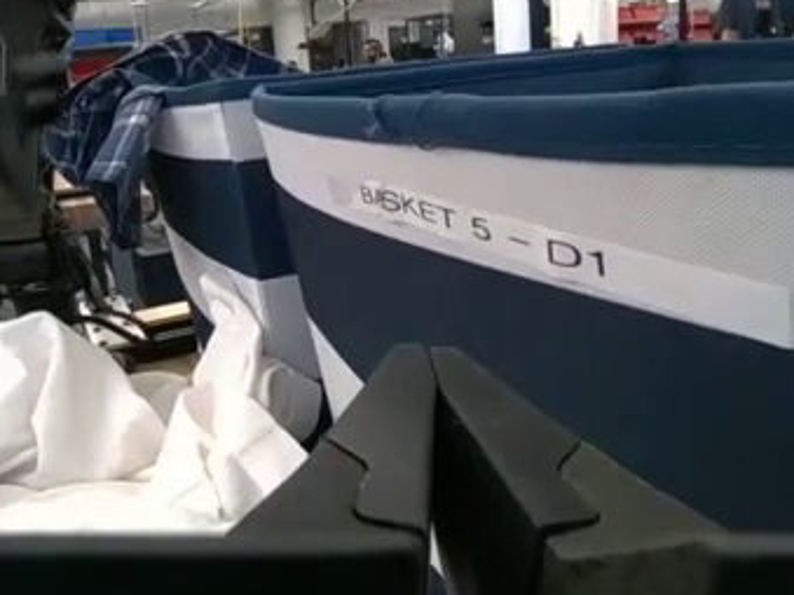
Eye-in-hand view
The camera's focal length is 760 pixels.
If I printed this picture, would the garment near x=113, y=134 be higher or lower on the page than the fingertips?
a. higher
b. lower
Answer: a
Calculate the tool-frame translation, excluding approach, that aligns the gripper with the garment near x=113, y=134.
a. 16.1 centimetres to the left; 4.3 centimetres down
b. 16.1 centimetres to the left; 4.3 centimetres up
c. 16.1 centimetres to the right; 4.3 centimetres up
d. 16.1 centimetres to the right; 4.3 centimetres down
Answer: a
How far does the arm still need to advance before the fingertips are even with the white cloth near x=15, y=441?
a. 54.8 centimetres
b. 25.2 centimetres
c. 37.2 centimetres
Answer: b
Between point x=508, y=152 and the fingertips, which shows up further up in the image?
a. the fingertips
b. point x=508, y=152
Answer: b
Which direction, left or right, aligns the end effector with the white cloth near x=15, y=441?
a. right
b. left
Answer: b
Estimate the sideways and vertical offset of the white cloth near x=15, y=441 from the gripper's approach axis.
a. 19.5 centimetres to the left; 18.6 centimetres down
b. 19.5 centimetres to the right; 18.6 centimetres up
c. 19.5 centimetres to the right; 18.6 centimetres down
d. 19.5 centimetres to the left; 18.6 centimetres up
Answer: a
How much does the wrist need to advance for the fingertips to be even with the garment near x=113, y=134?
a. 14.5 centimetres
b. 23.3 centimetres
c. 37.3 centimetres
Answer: c
